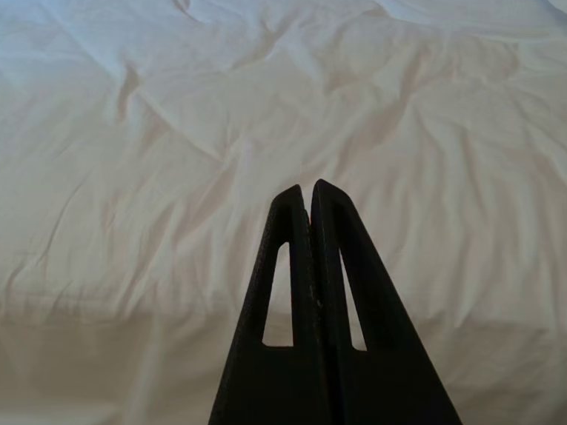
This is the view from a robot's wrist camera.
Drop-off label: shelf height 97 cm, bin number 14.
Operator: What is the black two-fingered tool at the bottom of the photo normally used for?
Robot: Gripping and picking up objects
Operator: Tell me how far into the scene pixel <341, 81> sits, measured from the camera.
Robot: 53.9 centimetres
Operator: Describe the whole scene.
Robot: A black gripper with its two fingers closed together points out over a wrinkled white cloth that looks like bedding. The cloth fills the background, with creases running across it and soft light falling on it. Nothing is held in the gripper.
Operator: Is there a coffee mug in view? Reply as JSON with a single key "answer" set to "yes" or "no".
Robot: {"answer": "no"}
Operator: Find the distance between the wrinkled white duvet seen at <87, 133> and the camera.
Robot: 47.0 centimetres
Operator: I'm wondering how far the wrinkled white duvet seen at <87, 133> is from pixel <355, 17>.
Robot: 40.4 centimetres
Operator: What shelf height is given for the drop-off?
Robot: The shelf height given is 97 cm.
